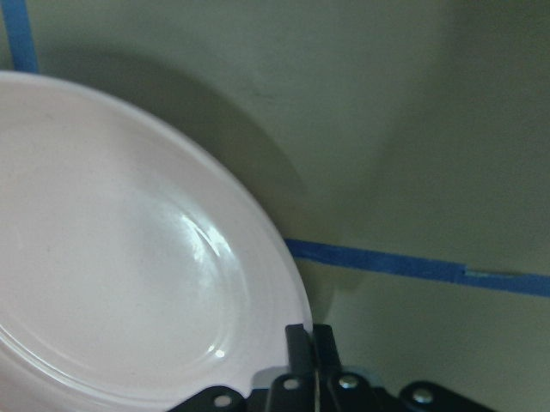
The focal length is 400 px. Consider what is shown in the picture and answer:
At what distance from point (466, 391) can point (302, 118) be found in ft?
0.537

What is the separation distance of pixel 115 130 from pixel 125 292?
8.2 centimetres

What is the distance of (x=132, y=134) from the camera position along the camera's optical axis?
162mm

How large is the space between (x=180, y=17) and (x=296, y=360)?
128mm

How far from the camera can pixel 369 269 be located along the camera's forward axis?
0.182m

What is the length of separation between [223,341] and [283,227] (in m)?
0.066

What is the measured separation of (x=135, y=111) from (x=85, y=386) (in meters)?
0.161

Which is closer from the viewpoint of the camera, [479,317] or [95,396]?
[479,317]

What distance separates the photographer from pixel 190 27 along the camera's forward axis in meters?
0.149

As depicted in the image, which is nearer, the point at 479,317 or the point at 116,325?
the point at 479,317

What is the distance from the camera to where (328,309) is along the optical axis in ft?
0.649

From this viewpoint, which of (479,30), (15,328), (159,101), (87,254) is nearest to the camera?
(479,30)

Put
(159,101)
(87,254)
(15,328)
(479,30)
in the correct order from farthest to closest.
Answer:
(15,328) > (87,254) > (159,101) > (479,30)

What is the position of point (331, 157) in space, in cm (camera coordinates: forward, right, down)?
(16.3, 2.0, -1.9)

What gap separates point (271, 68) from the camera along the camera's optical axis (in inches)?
5.93

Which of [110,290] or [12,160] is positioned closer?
[12,160]

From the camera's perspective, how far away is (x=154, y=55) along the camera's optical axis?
0.156 m

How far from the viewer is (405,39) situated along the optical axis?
0.457 feet

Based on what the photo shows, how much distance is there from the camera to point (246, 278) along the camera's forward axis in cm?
18.3

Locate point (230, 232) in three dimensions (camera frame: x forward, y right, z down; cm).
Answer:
(17.7, -2.3, 1.2)

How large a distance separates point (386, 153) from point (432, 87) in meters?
0.029

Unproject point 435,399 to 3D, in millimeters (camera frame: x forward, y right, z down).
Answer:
(103, 39, 50)

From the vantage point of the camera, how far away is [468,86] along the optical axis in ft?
0.470
